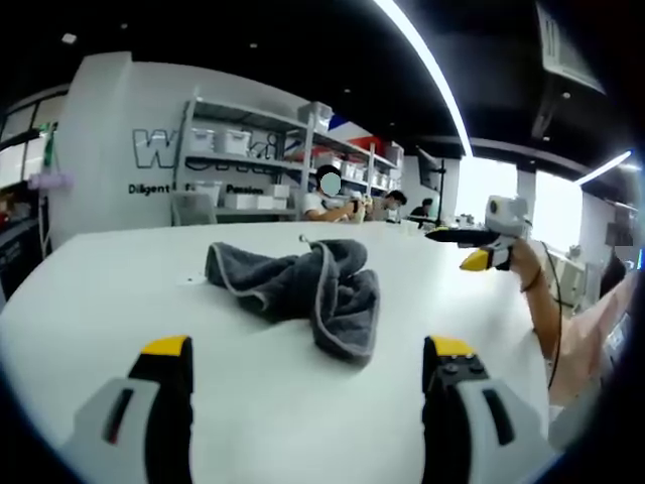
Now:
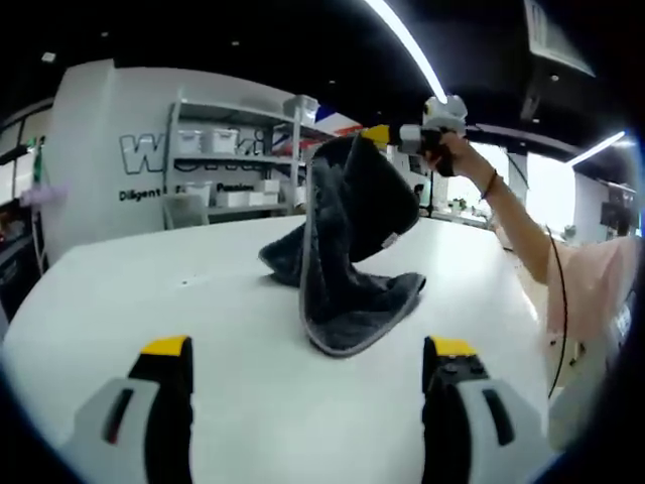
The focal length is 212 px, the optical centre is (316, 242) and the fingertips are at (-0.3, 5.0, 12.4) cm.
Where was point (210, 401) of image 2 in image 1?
[208, 401]
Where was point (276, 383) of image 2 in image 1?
[275, 387]
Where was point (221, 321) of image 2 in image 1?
[222, 322]
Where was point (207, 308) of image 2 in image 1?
[208, 308]
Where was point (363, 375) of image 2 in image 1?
[362, 380]
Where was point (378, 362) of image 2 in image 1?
[378, 368]
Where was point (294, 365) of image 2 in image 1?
[294, 369]
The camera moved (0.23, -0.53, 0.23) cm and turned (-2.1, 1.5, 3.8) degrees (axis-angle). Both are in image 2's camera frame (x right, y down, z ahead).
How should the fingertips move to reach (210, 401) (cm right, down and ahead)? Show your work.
In image 1: (208, 401)
Lens distortion: too large to triangulate
Depth by eye ≈ 13.3 cm
Right of the camera ≈ -9.7 cm
Down from the camera ≈ 14.5 cm
Offset = (right, down, depth) - fingertips = (-9.7, 14.5, 13.3) - (-0.3, 5.0, 12.4) = (-9.4, 9.5, 0.9) cm
Would closing now pinch that exact spot? no
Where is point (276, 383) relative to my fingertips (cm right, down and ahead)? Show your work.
In image 1: (275, 387)
Lens distortion: too large to triangulate
Depth by eye ≈ 17.1 cm
Right of the camera ≈ -3.9 cm
Down from the camera ≈ 13.8 cm
Offset = (right, down, depth) - fingertips = (-3.9, 13.8, 17.1) - (-0.3, 5.0, 12.4) = (-3.6, 8.8, 4.7) cm
Would closing now pinch that exact spot? no
